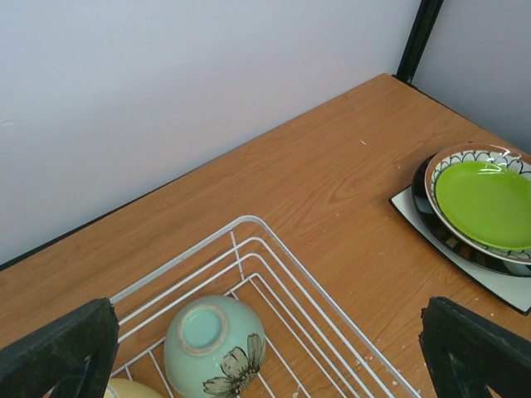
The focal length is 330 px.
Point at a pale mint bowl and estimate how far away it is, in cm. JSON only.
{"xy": [214, 344], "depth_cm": 33.4}
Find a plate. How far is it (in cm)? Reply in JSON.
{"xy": [494, 155], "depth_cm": 49.9}
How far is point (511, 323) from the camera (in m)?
0.40
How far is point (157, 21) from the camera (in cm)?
37.2
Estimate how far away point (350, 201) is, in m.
0.52
